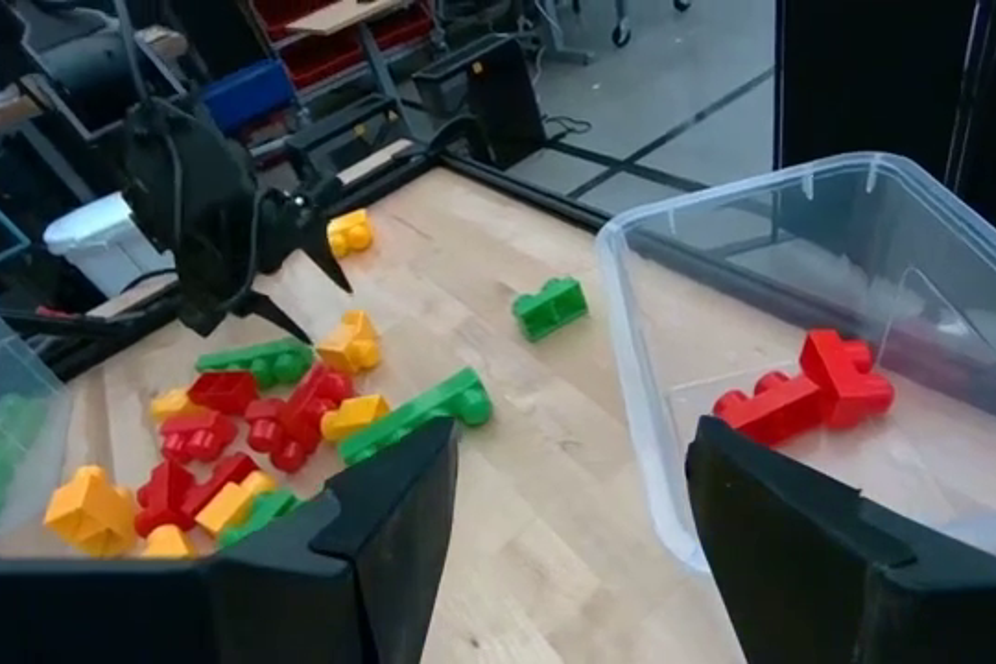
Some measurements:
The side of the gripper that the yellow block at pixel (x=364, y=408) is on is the left.
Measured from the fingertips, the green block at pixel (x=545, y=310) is 44.2 centimeters away.
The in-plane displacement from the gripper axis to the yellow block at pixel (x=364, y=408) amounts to 14.4 centimeters to the left and 18.1 centimeters down.
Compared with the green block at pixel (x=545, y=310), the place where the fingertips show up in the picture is lower.
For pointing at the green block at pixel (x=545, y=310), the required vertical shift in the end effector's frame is down.
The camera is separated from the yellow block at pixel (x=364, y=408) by 50.7 centimeters.
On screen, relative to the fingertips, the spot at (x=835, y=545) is lower.
